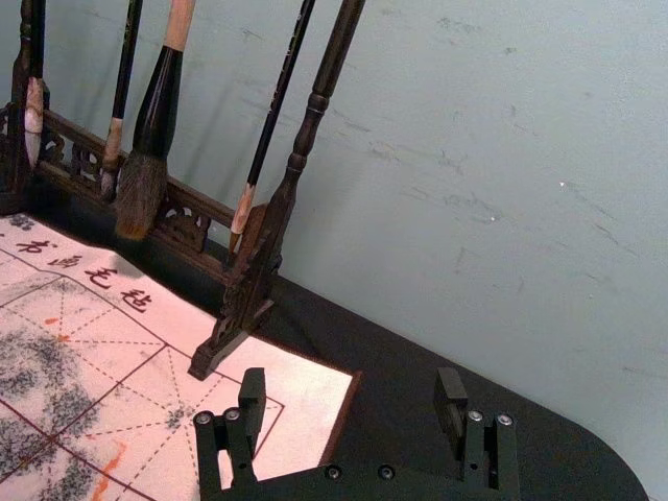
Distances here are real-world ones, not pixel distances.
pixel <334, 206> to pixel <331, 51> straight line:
18.8 centimetres
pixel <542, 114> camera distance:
34.0 centimetres
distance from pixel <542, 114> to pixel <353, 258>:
21.3 centimetres
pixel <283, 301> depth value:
41.3 centimetres
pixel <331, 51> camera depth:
24.0 centimetres
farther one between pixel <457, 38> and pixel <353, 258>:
pixel <353, 258>
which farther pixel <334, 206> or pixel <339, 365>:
pixel <334, 206>
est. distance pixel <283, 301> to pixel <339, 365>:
9.7 centimetres
